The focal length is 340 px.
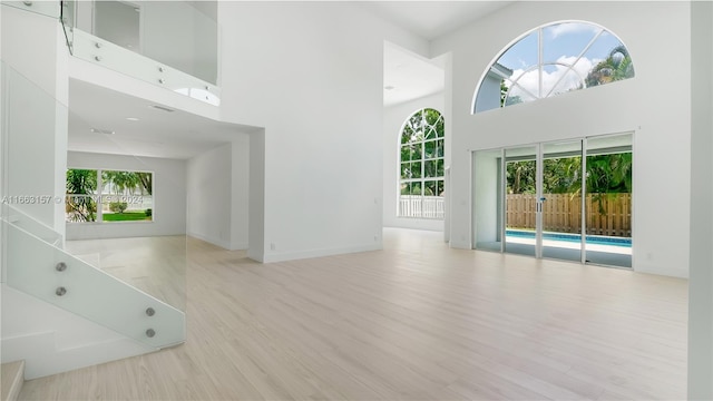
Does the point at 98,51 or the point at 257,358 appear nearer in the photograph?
the point at 257,358

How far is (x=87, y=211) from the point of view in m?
2.31

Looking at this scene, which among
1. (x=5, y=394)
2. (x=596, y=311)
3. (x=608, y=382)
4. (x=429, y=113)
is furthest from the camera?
(x=429, y=113)

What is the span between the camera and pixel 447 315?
3215 millimetres

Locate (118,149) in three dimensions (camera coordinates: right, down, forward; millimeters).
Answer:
(-1869, -398, 2637)

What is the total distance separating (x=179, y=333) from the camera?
2590mm

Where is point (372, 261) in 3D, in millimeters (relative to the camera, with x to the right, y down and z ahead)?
(295, 1107, 6121)

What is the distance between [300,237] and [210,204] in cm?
367

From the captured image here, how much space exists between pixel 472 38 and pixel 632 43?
3.15 m

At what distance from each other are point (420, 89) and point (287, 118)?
693 centimetres

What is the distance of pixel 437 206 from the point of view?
12.1m

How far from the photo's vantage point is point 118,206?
2531 millimetres

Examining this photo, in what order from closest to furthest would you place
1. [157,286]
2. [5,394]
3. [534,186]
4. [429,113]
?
[5,394], [157,286], [534,186], [429,113]

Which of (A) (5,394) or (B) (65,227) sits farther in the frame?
(B) (65,227)

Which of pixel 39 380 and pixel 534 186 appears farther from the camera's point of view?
pixel 534 186

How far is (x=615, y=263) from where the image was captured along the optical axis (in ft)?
18.9

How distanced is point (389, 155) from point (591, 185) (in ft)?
28.1

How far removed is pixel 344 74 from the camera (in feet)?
23.2

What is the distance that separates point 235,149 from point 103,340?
5.76 m

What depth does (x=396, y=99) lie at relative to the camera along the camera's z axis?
42.0ft

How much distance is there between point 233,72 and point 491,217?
596cm

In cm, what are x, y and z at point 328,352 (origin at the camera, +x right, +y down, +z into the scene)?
(-21, 111, 244)

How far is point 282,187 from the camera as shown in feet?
20.0
